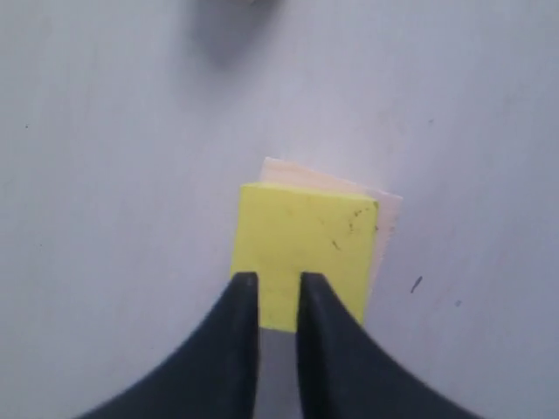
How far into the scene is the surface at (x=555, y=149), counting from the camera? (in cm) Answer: Approx. 29.9 centimeters.
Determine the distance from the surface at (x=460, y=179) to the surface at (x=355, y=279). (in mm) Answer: Approx. 166 millimeters.
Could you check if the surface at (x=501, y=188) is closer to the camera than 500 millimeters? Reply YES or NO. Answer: YES.
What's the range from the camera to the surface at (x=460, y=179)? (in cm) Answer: Approx. 30.6 centimeters.
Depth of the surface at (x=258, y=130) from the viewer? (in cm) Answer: Approx. 31.9 centimeters.
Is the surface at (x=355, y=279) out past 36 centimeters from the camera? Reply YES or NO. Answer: NO.
